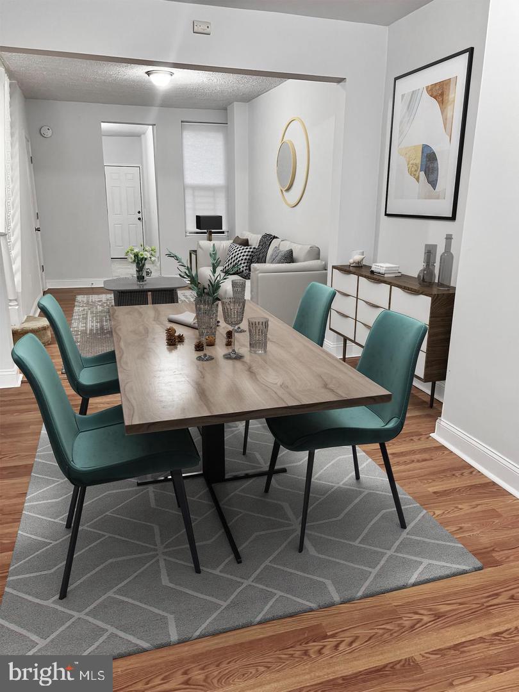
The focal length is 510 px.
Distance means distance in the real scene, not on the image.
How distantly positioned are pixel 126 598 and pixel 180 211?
24.2 feet

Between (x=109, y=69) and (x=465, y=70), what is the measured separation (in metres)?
4.01

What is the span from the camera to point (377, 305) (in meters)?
3.79

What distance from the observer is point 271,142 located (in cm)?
680

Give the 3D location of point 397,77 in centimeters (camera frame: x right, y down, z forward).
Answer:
(108, -210, 399)

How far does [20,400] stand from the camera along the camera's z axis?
3.61 m

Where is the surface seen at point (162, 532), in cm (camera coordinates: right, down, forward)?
(-42, 80, 219)

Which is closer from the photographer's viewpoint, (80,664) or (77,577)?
(80,664)

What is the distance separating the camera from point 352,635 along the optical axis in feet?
5.52

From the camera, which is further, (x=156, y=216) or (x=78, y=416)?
(x=156, y=216)

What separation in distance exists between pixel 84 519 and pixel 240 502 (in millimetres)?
709

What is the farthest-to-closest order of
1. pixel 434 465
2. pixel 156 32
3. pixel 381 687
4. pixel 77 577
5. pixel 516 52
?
1. pixel 156 32
2. pixel 434 465
3. pixel 516 52
4. pixel 77 577
5. pixel 381 687

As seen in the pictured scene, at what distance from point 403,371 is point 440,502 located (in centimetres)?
79

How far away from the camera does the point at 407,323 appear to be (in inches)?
83.5

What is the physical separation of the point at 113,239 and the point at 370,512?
984 cm

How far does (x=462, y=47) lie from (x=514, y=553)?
3.03m

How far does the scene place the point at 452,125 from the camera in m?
3.38

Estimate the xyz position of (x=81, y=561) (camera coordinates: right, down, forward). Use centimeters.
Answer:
(-70, 85, 201)

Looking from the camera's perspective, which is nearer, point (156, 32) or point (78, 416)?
point (78, 416)

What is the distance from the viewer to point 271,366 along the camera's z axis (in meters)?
2.04

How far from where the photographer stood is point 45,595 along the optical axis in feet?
6.02

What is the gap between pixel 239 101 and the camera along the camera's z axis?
7688 mm

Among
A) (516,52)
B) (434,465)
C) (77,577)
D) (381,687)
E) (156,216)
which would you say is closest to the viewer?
(381,687)
